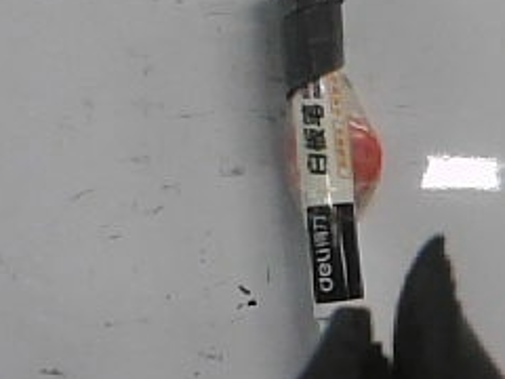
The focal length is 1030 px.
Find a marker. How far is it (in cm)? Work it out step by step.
Location: (331, 137)
Edges: (289, 132), (366, 118)
Apparent span = sqrt((366 - 289)**2 + (132 - 118)**2) = 78 px
Real span ~ 2.4 cm
Depth = focal length * real span / apparent span = 1030 * 2.4 / 78 = 31.7 cm
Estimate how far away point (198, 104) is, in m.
0.321
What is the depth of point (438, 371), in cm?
10.1
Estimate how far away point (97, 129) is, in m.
0.318
